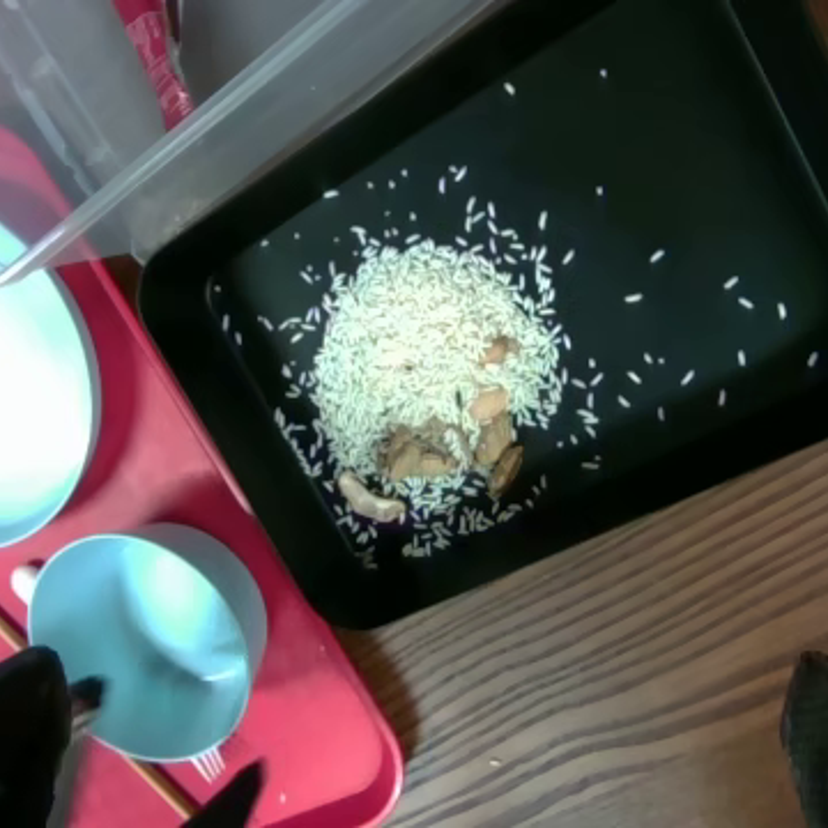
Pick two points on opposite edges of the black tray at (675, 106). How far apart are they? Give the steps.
Physical size ~ 19.7 cm
Edge pixels: (425, 62), (641, 514)
Size in the image = sqrt((641 - 425)**2 + (514 - 62)**2) = 501 px
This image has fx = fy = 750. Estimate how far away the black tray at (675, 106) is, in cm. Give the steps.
Distance = focal length * physical size / size in the image = 750 * 19.7 / 501 = 29.5 cm
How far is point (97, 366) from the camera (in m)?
0.36
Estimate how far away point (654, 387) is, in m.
0.31
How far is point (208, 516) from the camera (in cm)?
37.8
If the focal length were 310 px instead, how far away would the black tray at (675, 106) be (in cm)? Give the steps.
Distance = focal length * physical size / size in the image = 310 * 19.7 / 501 = 12.2 cm
